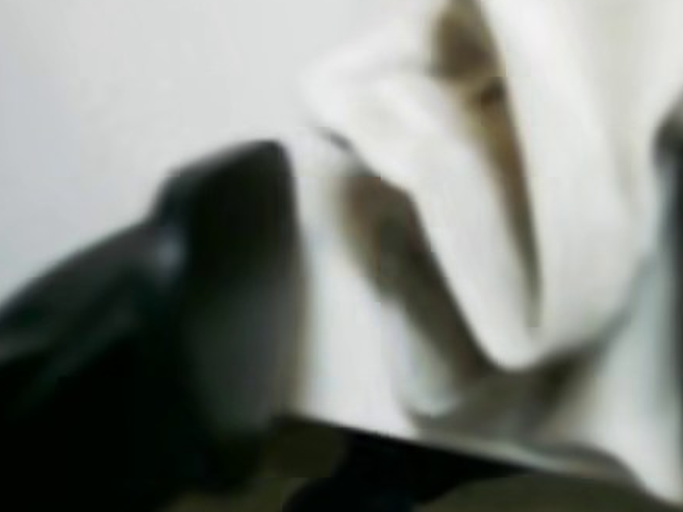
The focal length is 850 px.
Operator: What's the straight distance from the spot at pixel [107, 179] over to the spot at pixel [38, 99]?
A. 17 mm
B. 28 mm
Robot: A
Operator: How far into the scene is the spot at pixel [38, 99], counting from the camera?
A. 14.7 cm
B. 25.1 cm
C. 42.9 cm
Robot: A
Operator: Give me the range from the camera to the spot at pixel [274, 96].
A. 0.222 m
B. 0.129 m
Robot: B
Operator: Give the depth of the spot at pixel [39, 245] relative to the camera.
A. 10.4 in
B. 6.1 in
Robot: B
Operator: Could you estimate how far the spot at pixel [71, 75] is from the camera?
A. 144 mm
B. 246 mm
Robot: A
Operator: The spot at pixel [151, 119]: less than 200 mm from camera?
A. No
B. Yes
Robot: B
